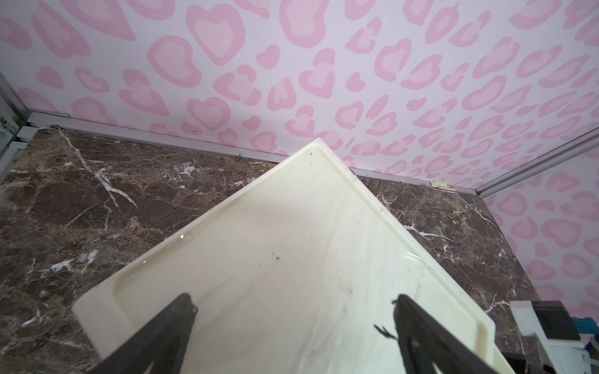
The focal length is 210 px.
The distance from the camera to pixel 193,239 comes out to 11.5 cm.
Relative to the camera, the cabinet at 275,242 sits at a depth of 13.3 cm.
From the look of it, pixel 483,181 is 69.7 cm from the camera.
The estimated distance from pixel 203,169 to the cabinet at 275,242 is 29.9 cm.
In this image, the depth of pixel 203,169 is roughly 38.3 cm.
